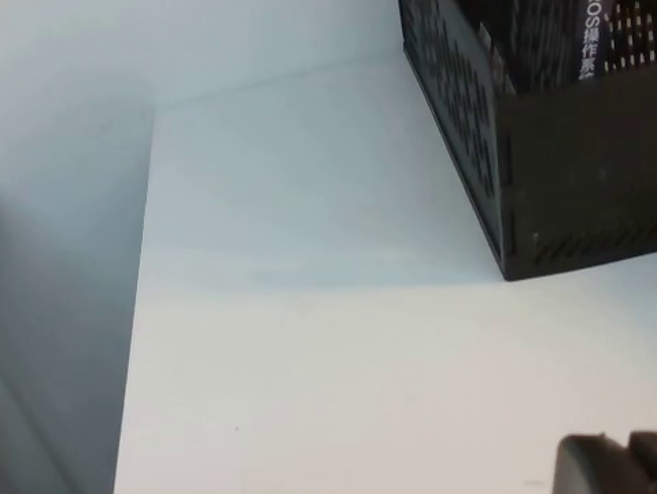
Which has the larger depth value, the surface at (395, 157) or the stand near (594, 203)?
surface at (395, 157)
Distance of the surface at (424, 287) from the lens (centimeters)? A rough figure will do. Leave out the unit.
37
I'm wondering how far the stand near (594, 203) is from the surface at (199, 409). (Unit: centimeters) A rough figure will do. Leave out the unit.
18
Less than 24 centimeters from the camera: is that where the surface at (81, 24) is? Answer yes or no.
No
